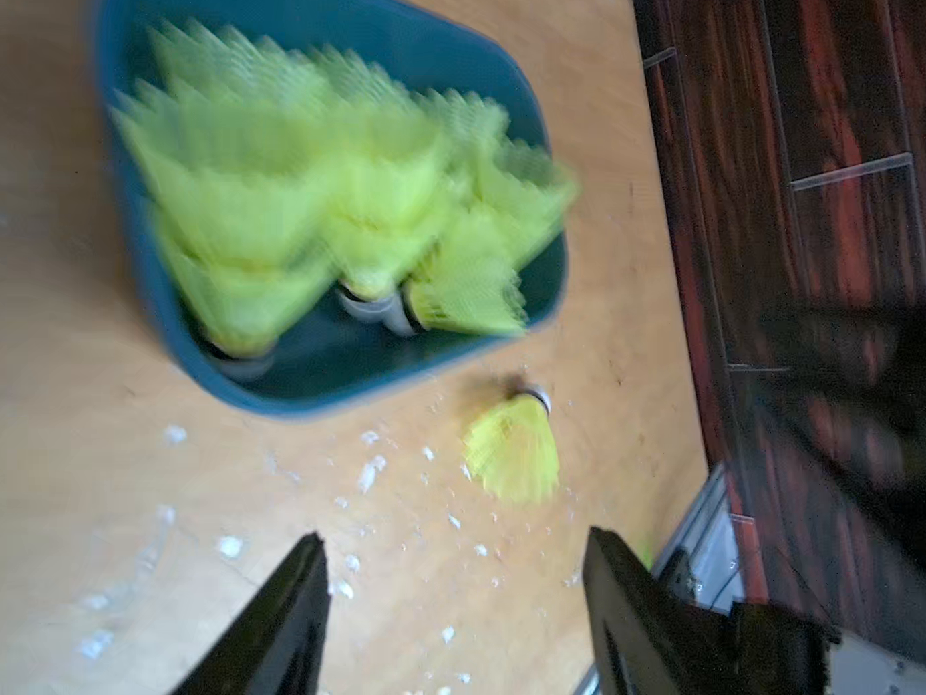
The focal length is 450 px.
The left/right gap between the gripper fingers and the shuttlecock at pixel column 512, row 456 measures 4.7 cm to the right.
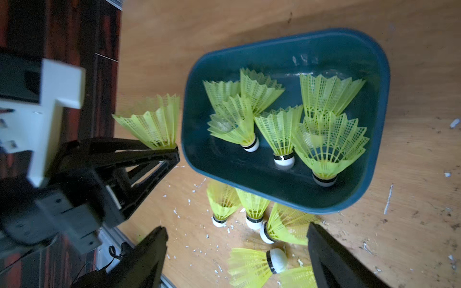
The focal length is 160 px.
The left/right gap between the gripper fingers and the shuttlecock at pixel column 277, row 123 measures 5.1 cm to the right.
